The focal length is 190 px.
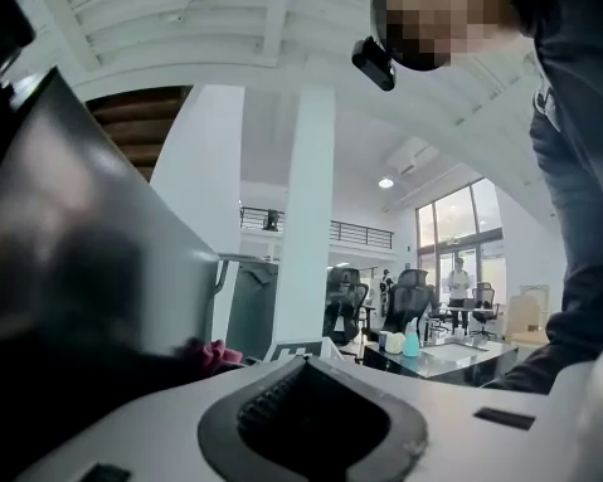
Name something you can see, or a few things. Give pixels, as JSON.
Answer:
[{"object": "fridge", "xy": [72, 262]}]

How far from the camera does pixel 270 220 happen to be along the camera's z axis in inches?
280.52

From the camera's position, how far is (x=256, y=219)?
6.979 m

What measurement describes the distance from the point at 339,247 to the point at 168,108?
6466 mm

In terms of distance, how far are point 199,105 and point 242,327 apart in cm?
175.6

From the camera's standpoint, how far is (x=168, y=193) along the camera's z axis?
1.136 m

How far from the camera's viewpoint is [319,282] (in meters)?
0.859

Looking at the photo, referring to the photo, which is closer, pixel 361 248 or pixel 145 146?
pixel 145 146

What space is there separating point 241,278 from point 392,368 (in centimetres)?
104.9

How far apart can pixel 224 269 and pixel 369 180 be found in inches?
256.65

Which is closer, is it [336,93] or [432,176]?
[336,93]

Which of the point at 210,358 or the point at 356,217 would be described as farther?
the point at 356,217

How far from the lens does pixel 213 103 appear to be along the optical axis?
5.164ft

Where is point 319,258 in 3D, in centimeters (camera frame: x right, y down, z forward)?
(8.3, 8.2, 88.4)

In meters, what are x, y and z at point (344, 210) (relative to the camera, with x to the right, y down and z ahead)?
(1.651, -1.189, 7.281)

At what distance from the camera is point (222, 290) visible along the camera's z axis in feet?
3.950

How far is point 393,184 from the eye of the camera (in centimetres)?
645.1

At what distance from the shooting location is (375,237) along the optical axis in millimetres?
7416
